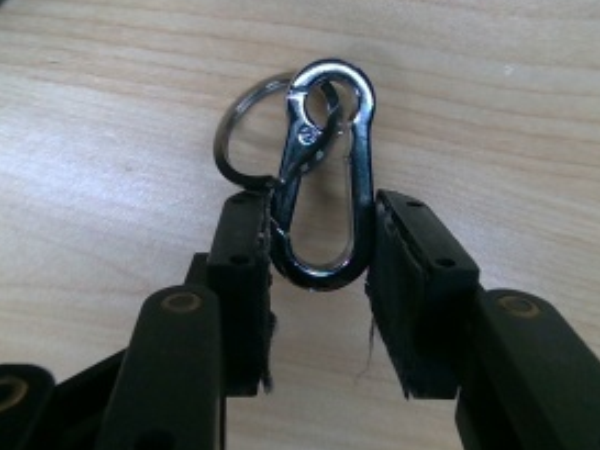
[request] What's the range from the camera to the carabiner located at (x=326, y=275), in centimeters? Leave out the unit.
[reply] 10.0
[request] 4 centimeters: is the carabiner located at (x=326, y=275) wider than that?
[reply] No
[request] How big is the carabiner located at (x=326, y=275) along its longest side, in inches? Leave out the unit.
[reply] 2.0
